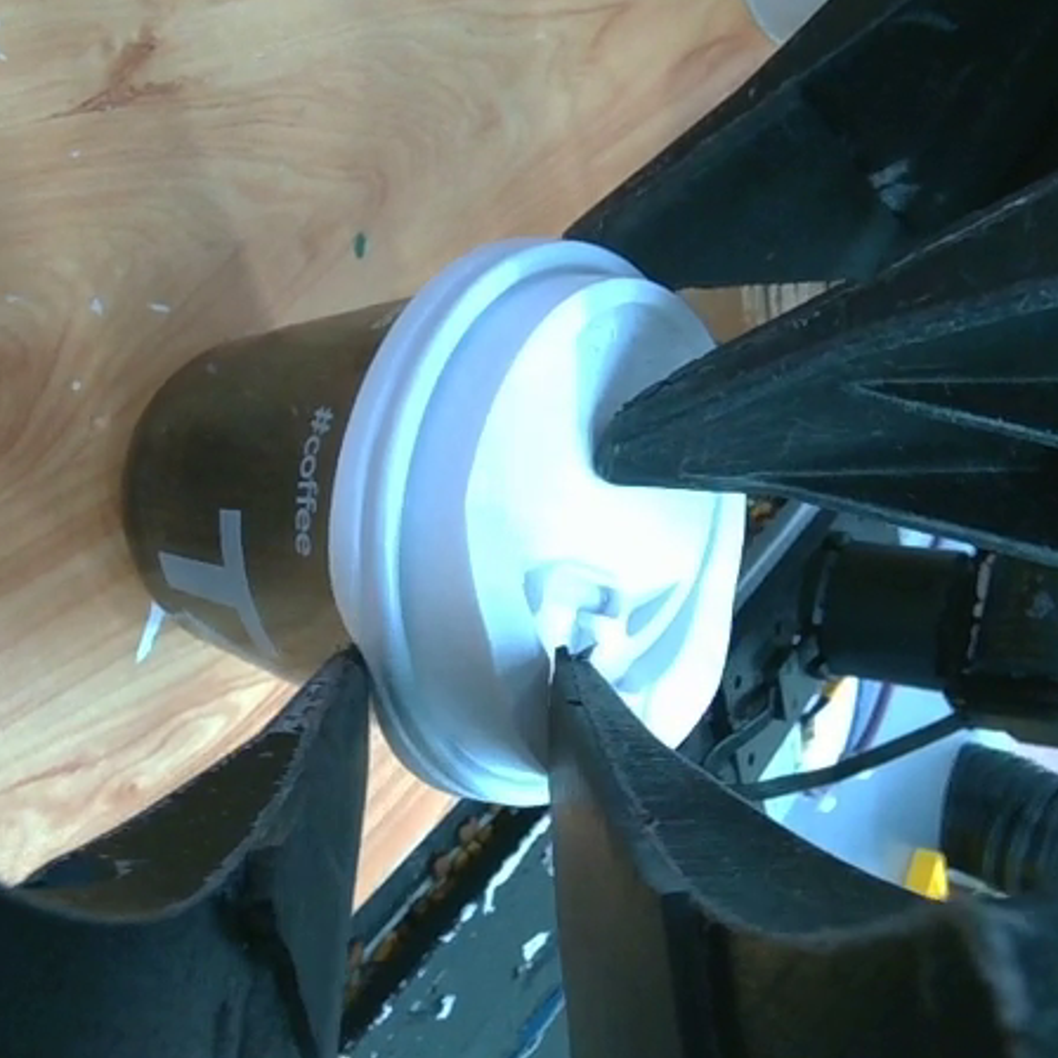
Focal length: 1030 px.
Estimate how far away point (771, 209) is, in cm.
17.2
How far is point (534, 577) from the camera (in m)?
0.145
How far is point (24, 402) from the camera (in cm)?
18.9
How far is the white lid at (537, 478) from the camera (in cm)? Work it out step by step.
Physical span ≈ 8.2 cm
Endpoints: (537, 242), (537, 801)
Span in the image = 801 − 242 = 559 px
Distance = focal length × physical span / span in the image = 1030 × 8.2 / 559 = 15.1 cm
